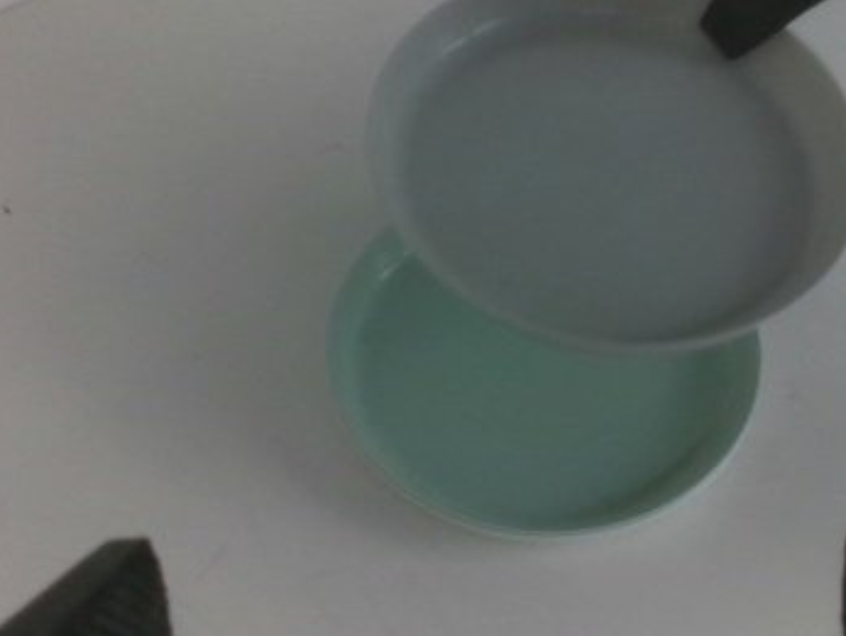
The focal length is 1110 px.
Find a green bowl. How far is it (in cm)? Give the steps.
Location: (544, 439)
Edges: (330, 352), (723, 461)
Size in the image = √((723 − 330)² + (461 − 352)²) = 408 px
Actual size ≈ 16.8 cm
Depth = focal length × actual size ÷ size in the image = 1110 × 16.8 ÷ 408 = 45.7 cm
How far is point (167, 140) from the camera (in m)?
0.592
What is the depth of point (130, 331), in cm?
51.1
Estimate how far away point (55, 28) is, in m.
0.650
